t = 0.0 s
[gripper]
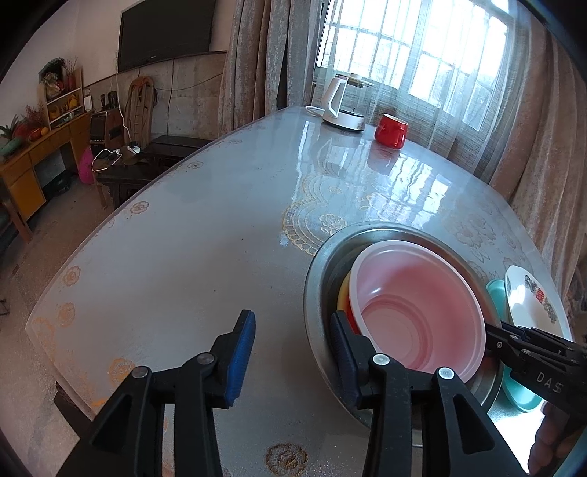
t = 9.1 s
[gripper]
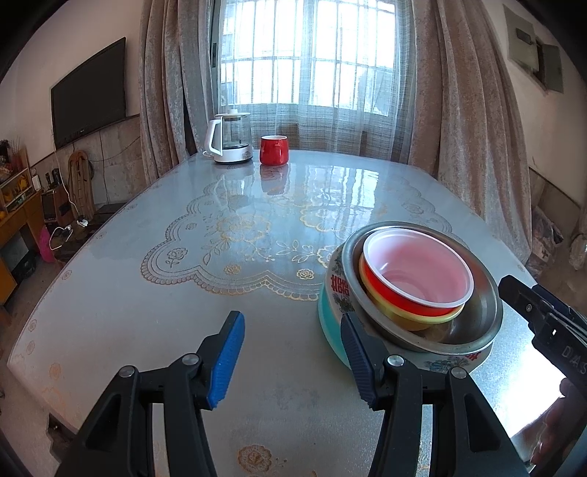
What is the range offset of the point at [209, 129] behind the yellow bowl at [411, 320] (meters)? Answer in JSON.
{"estimate_m": 0.404}
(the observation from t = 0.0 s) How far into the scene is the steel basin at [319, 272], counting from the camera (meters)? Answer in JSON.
{"estimate_m": 0.135}
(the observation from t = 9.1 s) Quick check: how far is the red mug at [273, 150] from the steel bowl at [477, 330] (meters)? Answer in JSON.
{"estimate_m": 0.631}
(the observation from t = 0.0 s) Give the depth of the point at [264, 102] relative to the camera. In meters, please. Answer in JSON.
{"estimate_m": 0.916}
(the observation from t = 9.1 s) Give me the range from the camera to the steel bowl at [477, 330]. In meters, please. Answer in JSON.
{"estimate_m": 0.149}
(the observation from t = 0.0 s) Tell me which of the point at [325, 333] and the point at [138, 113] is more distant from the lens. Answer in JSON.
{"estimate": "point at [138, 113]"}
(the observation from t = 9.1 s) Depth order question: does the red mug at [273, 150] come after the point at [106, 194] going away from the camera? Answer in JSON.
{"estimate": false}
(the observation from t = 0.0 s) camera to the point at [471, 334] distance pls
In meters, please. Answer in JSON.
{"estimate_m": 0.121}
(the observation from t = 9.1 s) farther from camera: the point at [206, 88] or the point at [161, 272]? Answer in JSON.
{"estimate": "point at [206, 88]"}
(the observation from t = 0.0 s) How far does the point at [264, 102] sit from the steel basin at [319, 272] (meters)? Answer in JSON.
{"estimate_m": 1.103}
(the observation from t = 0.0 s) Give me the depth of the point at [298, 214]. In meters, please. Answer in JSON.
{"estimate_m": 0.257}
